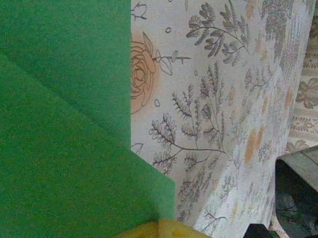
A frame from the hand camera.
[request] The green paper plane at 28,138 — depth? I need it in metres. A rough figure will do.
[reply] Approximately 0.06 metres.
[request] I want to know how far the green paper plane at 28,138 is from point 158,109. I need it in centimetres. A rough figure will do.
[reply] Approximately 7 centimetres.
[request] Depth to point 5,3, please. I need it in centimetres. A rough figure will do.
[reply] Approximately 5 centimetres.
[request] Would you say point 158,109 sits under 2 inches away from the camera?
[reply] Nope.
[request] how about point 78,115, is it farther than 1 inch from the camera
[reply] Yep.
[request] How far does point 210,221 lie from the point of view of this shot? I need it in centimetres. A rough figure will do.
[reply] Approximately 22 centimetres.
